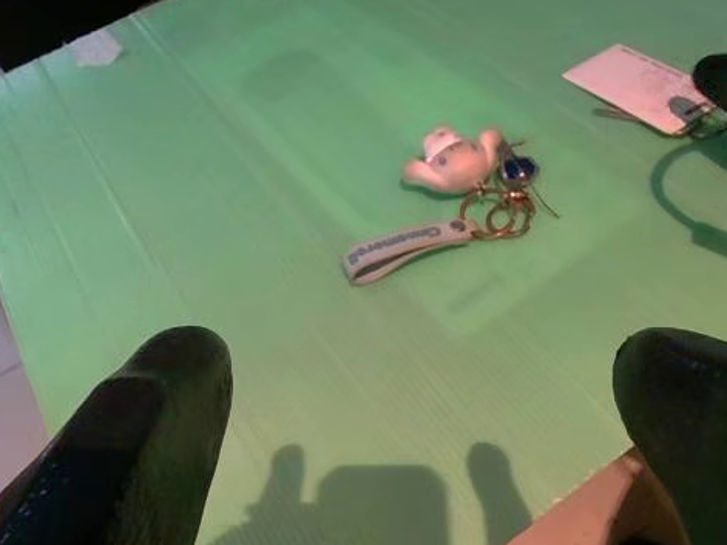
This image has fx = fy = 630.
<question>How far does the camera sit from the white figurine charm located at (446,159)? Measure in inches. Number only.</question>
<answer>12.5</answer>
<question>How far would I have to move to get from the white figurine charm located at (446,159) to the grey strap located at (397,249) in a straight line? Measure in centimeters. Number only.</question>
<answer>5.7</answer>
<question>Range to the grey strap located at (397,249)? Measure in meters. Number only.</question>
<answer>0.298</answer>
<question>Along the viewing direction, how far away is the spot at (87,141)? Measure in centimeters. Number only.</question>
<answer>40.1</answer>
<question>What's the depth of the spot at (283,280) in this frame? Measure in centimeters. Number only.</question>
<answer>31.3</answer>
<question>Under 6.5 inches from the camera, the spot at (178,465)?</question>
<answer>Yes.</answer>
